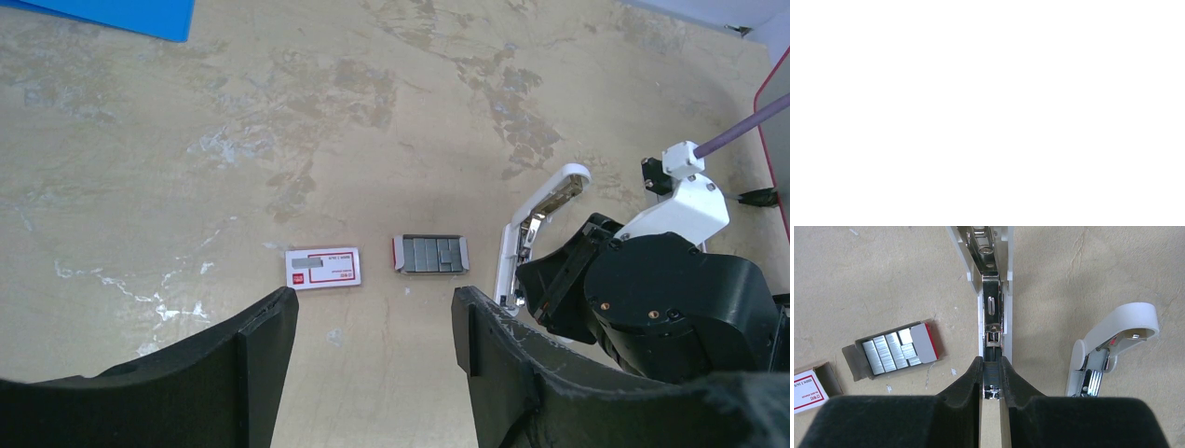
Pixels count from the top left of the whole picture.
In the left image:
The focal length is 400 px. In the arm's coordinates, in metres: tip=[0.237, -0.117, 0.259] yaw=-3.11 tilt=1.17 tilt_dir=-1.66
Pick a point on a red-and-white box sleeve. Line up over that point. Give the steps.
Red-and-white box sleeve: pixel (325, 268)
Spot straight below the gripper: (316, 333)
Gap right in the picture: about 0.001 m
Gap up in the picture: about 0.059 m
Picture right, in the arm's axes = (cos(yaw), sin(yaw)) = (cos(-3.11), sin(-3.11)) = (-1.000, -0.032)
Picture up, in the arm's axes = (-sin(yaw), cos(yaw)) = (0.032, -1.000)
Move = gap right * picture right + gap up * picture up = 0.001 * (-1.000, -0.032) + 0.059 * (0.032, -1.000) = (0.001, -0.059) m
New position = tip + move = (0.237, -0.117) + (0.001, -0.059) = (0.238, -0.176) m
Distance to move = sqrt(0.001^2 + (-0.059)^2) = 0.059 m
Already lined up (within 0.02 m)? 0.059 >= 0.02, so no
